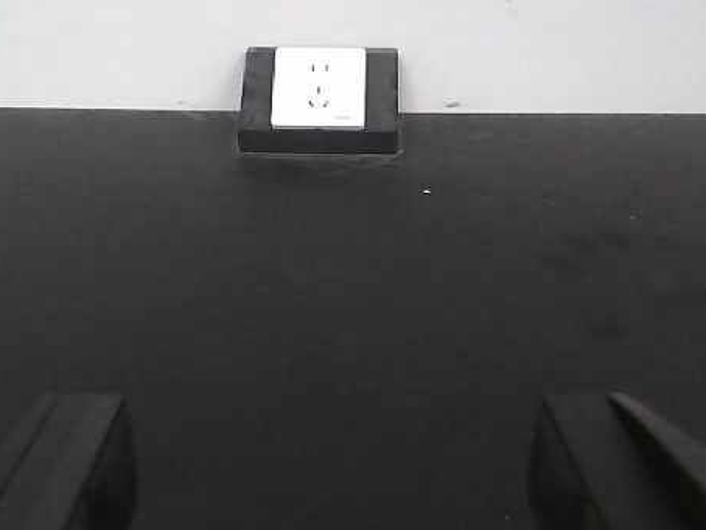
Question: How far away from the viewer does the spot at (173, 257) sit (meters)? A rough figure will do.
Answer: 0.59

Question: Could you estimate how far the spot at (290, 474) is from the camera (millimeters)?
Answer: 425

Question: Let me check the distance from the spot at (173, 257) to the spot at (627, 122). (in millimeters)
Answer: 465

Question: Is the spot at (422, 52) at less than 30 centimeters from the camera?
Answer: No

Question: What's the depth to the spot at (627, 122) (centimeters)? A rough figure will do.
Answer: 77

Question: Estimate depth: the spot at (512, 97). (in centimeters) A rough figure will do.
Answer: 77

